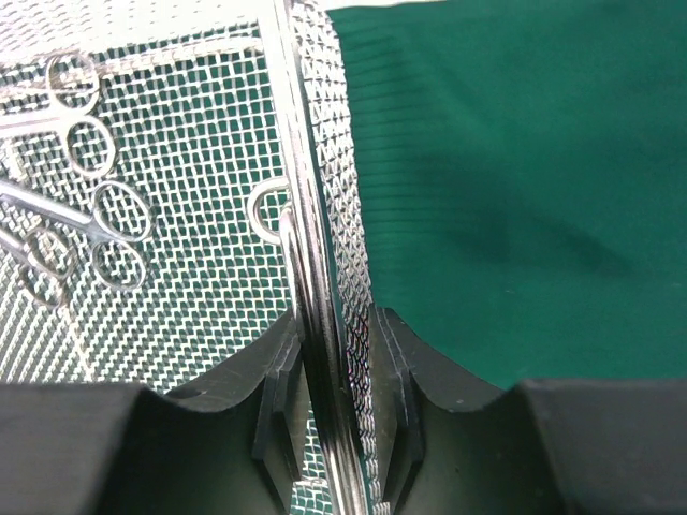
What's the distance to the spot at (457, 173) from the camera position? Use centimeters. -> Approximately 16.9cm
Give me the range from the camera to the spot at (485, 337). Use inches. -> Approximately 7.3in
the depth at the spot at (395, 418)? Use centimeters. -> Approximately 8.0cm
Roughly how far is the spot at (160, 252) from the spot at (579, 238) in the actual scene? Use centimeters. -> Approximately 17.7cm
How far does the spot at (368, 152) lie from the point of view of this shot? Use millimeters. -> Approximately 177mm
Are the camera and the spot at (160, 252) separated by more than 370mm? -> No
